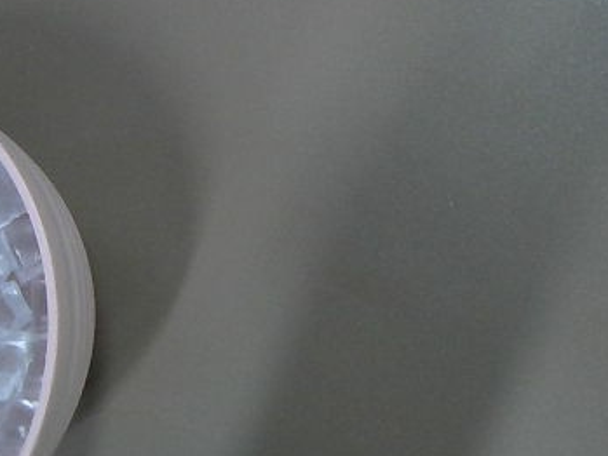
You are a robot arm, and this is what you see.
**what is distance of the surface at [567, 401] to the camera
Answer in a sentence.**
In this image, the depth of the surface at [567, 401] is roughly 0.335 m.

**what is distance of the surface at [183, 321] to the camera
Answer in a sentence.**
In this image, the depth of the surface at [183, 321] is roughly 0.374 m.

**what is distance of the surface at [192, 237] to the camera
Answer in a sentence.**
In this image, the depth of the surface at [192, 237] is roughly 0.375 m.

